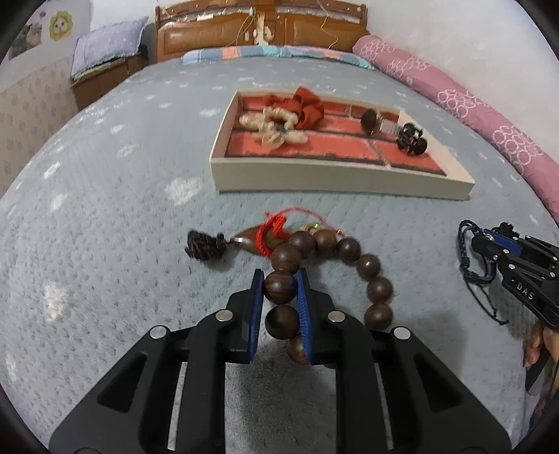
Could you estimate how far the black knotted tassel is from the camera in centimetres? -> 13.3 centimetres
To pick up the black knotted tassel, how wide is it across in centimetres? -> 1.7 centimetres
